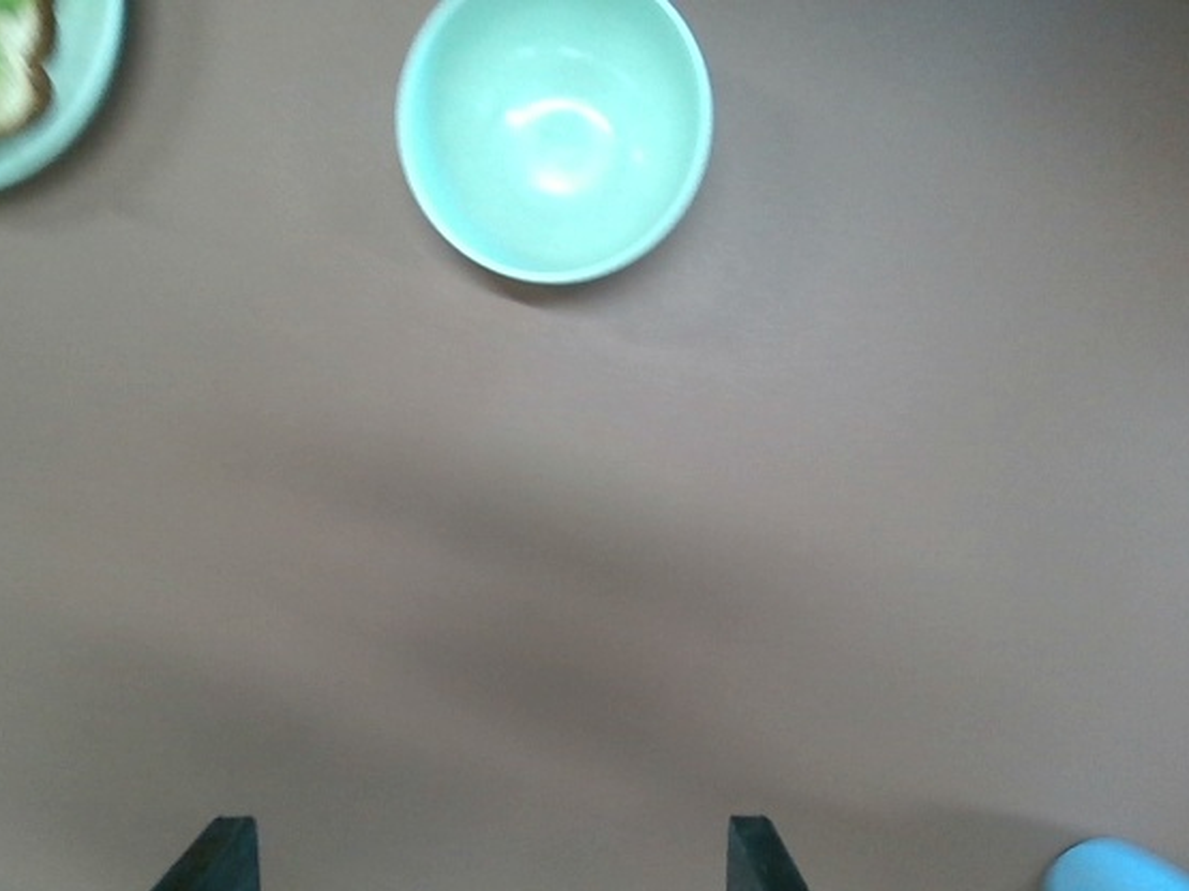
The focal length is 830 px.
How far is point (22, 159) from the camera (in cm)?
40.6
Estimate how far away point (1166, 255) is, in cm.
40.4
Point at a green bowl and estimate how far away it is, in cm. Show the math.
Position in the image: (551, 116)
Edge pixels: (399, 141), (710, 141)
Size in the image = 710 - 399 = 311 px
Real size: about 13.6 cm
Depth = focal length * real size / size in the image = 830 * 13.6 / 311 = 36.3 cm
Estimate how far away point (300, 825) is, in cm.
48.8
